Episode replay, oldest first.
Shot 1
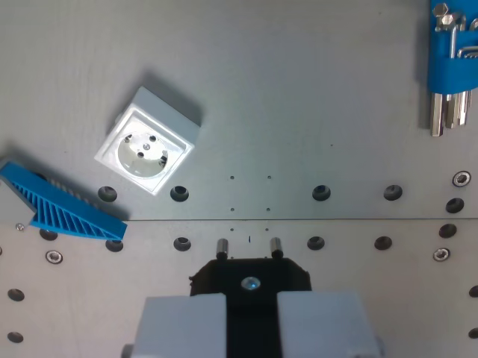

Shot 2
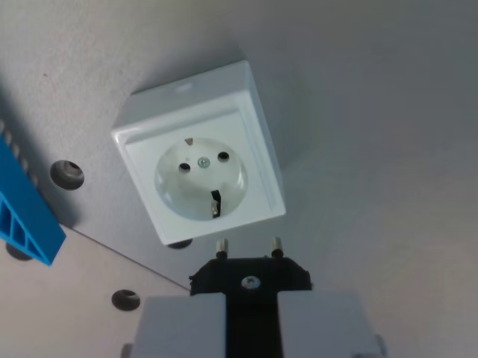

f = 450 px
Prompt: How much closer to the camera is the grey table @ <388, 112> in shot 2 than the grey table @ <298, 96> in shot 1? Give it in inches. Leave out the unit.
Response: 6.7

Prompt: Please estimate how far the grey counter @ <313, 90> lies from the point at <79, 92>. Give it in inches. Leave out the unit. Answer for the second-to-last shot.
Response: 7.8

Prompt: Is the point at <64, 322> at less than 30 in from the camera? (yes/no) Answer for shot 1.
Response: yes

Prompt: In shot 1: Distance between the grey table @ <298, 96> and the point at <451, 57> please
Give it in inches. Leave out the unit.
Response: 4.8

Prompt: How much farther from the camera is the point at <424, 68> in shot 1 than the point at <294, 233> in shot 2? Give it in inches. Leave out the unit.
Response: 5.1

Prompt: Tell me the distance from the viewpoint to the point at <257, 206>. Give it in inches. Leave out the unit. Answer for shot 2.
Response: 7.9

